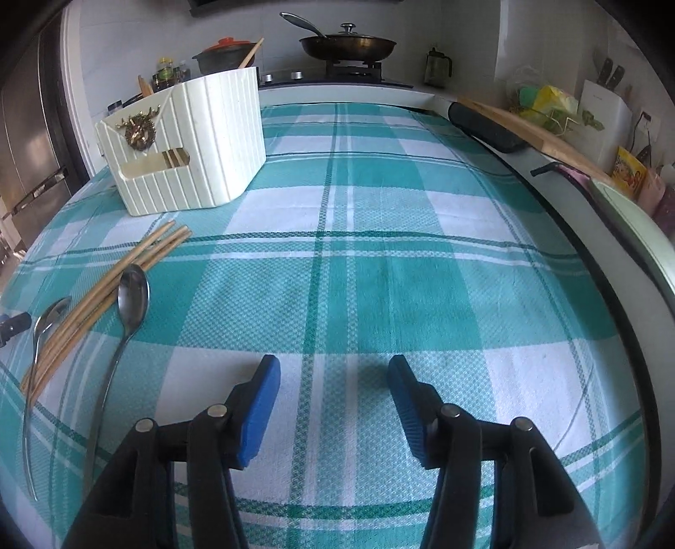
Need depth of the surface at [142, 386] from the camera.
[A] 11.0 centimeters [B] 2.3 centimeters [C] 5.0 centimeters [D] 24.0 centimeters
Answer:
[A]
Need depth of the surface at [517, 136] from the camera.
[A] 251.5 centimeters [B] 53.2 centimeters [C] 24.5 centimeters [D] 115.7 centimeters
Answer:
[C]
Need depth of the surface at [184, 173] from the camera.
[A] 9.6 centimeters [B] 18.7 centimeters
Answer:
[B]
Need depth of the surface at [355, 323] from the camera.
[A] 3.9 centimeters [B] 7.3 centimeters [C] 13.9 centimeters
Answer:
[C]
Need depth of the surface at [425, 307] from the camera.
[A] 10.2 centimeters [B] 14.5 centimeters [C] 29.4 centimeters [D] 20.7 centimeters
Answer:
[B]
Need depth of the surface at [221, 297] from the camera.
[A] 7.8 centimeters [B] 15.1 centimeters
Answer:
[B]
